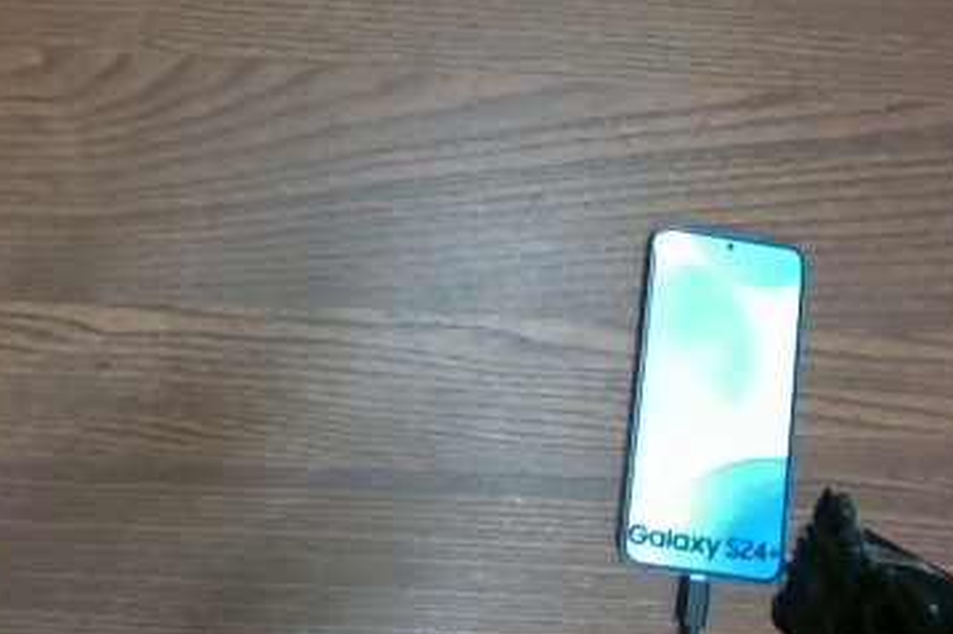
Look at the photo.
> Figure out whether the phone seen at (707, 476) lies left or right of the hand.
Right
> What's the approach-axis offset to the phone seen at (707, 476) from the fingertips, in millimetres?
~241 millimetres
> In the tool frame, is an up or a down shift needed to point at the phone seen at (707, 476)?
Down
